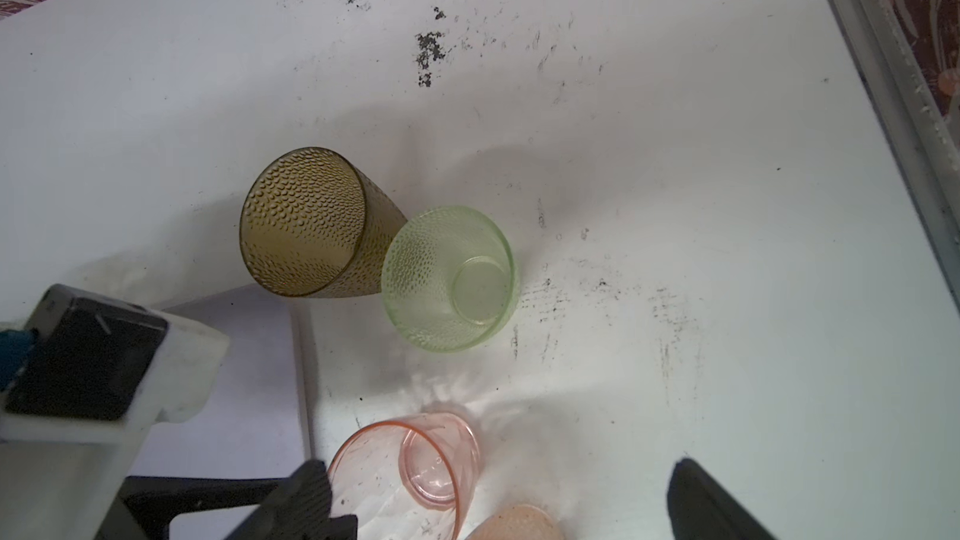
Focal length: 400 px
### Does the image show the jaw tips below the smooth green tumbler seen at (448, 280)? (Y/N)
Y

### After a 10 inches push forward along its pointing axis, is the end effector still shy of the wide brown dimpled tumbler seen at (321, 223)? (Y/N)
N

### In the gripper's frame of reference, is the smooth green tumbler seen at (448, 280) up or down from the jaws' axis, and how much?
2.3 inches down

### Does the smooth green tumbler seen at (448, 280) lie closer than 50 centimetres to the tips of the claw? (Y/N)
Y

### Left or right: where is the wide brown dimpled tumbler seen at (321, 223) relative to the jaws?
Left

